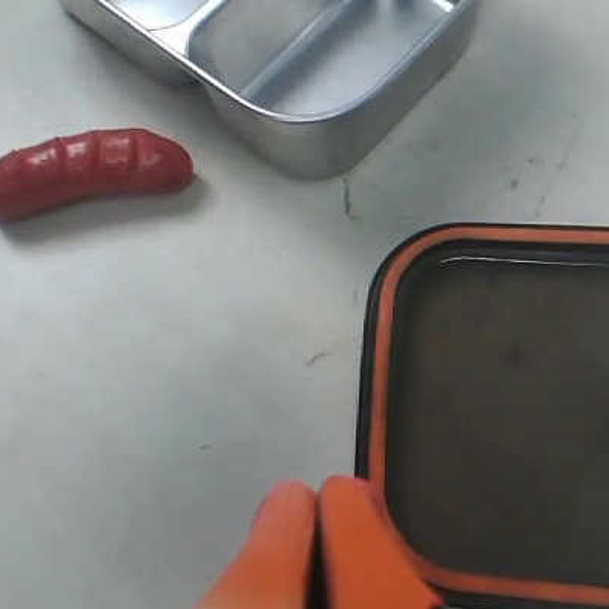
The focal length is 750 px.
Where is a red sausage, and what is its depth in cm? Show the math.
Position in the image: (92, 164)
Edge pixels: (73, 136), (85, 198)
Apparent span = √((85 - 73)² + (198 - 136)²) = 63 px
True span ≈ 2.6 cm
Depth = focal length × true span / apparent span = 750 × 2.6 / 63 = 31.0 cm
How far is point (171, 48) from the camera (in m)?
0.299
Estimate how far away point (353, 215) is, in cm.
33.6
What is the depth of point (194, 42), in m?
0.310
